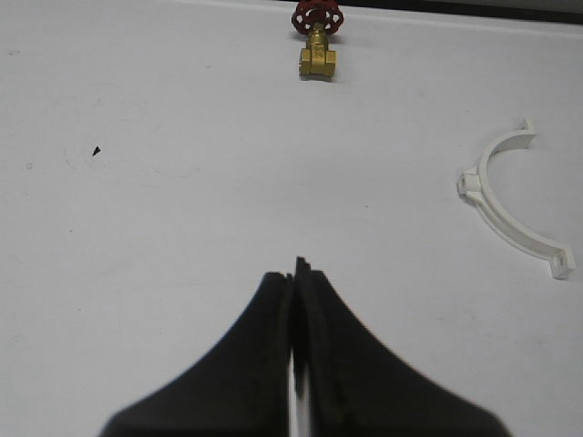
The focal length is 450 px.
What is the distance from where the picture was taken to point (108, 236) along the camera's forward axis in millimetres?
336

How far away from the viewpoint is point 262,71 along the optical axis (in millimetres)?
447

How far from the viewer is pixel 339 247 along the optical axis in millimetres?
348

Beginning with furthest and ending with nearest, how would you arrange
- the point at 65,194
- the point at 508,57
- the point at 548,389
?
the point at 508,57
the point at 65,194
the point at 548,389

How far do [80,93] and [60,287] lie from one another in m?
0.188

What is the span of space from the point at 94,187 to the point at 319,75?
9.35 inches

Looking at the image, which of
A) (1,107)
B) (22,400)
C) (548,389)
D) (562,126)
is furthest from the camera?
(562,126)

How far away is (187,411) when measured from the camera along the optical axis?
6.1cm

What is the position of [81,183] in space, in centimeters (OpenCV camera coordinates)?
(-16.8, -1.2, 35.9)

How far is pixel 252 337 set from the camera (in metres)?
0.087

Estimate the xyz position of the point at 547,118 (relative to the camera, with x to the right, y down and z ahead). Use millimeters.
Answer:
(252, -79, 445)

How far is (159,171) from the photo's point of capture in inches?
14.61

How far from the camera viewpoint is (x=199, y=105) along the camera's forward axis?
0.416 m

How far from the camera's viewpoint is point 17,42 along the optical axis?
17.22 inches

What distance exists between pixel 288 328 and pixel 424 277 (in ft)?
0.871

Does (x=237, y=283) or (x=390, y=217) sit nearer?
(x=237, y=283)

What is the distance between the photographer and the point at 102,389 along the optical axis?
11.00 inches

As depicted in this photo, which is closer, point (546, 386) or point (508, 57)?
point (546, 386)

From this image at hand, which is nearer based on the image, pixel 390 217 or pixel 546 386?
pixel 546 386

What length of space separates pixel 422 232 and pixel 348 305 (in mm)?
90

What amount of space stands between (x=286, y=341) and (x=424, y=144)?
358mm

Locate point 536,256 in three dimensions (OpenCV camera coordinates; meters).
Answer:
(0.193, 0.046, 0.356)

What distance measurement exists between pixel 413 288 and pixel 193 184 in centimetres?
19.1
